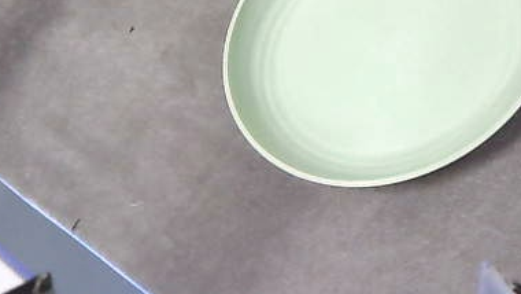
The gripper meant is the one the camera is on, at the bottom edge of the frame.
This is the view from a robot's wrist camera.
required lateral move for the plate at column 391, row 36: Right.
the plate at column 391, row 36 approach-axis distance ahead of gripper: 27.1 cm.
